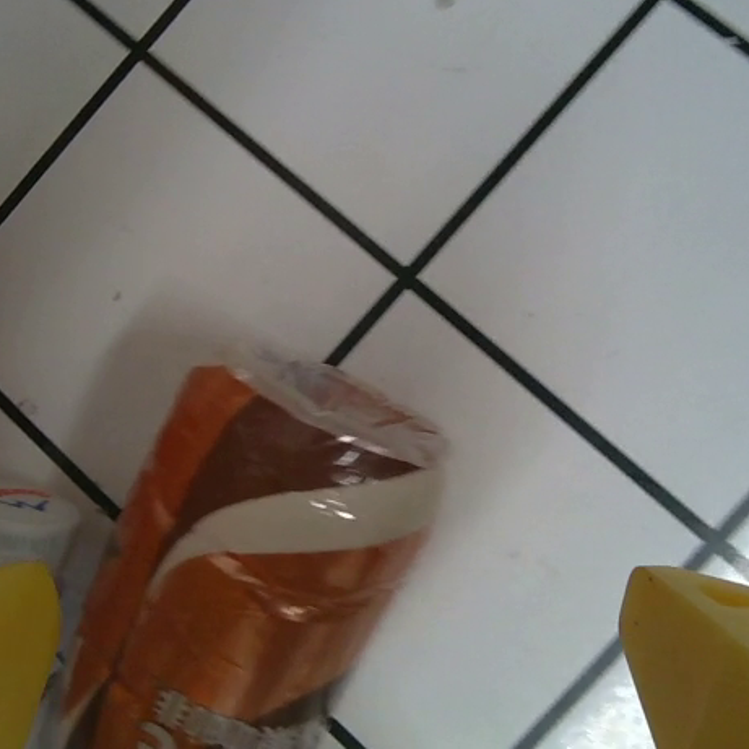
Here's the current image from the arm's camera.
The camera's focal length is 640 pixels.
Does the orange-brown labelled bottle at 268,587 lie on the left-hand or right-hand side of the gripper? From what I can see, left.
What advance is still needed to bring the fingertips level with the orange-brown labelled bottle at 268,587? Roughly 0.4 in.
